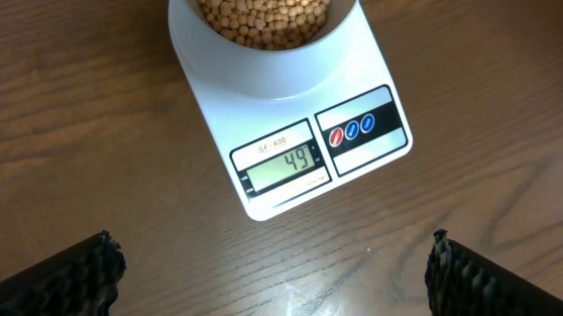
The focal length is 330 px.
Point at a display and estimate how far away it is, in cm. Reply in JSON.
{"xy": [293, 162], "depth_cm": 26.0}
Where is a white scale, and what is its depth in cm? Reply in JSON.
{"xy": [300, 141], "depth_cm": 25.9}
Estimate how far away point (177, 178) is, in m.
0.265
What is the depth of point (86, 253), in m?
0.083
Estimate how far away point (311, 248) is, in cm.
27.6
